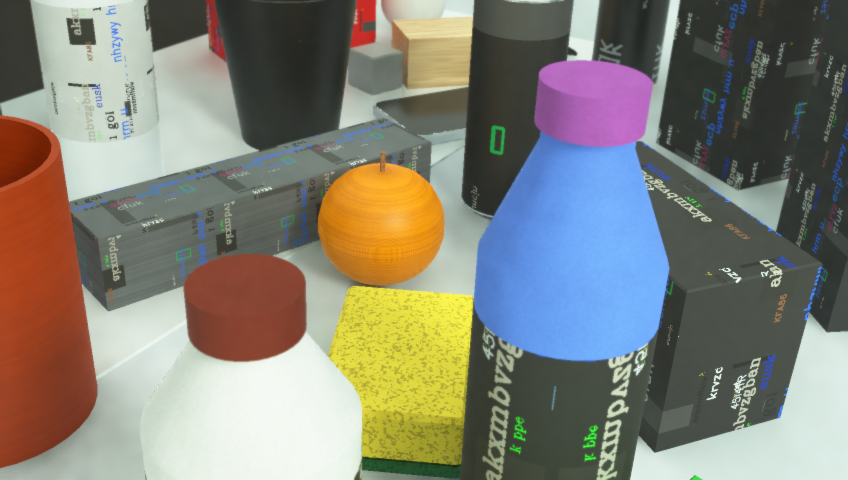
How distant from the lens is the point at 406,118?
0.671 meters

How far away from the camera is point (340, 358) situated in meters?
0.395

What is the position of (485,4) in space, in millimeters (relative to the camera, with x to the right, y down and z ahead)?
(32, -123, 511)

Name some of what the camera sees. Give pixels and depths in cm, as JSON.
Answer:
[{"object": "cube", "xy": [375, 68], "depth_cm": 71.9}, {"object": "bottle", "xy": [568, 290], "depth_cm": 26.1}]

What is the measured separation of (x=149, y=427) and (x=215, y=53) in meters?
0.586

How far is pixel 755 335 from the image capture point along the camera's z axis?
1.265 feet

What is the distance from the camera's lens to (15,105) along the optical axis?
686 mm

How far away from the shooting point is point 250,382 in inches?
9.44

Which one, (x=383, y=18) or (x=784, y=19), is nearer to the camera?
(x=784, y=19)

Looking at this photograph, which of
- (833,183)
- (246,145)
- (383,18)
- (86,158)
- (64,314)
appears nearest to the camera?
(64,314)

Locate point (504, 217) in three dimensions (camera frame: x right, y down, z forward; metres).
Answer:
(0.023, -0.006, 0.275)

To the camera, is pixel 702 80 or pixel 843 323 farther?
pixel 702 80

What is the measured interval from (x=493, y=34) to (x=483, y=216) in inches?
4.27

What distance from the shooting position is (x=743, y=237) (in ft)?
1.300

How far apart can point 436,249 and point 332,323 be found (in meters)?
0.064

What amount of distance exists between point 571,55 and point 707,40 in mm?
225

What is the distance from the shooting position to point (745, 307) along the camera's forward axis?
1.231 feet

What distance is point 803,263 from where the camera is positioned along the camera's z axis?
379mm
